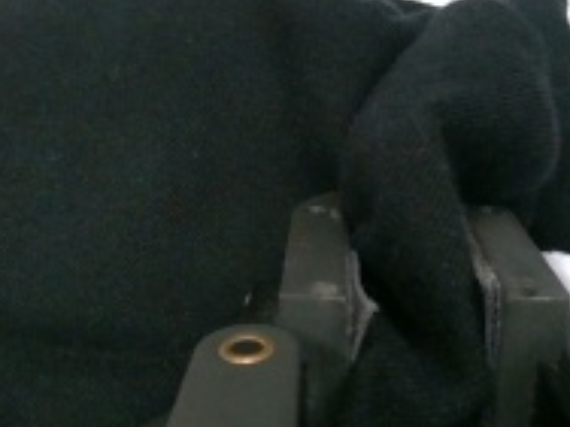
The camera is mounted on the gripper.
what depth is the spot at pixel <56, 128> at -> Approximately 0.139 m.
Is the spot at pixel <550, 386> nearer than 0.05 m to the camera or not? -> Nope.
Tell me how far it is between the spot at pixel <204, 183> and the spot at pixel <40, 419>. -> Approximately 0.052 m.
What depth would a depth sensor at the camera report for the spot at pixel <40, 419>? -> Approximately 0.110 m.
If I'm looking through this camera, how far away is the spot at pixel <204, 183>? -> Approximately 0.134 m.
From the viewpoint of this shot, is the spot at pixel <504, 77> under 0.047 m away? -> Nope.
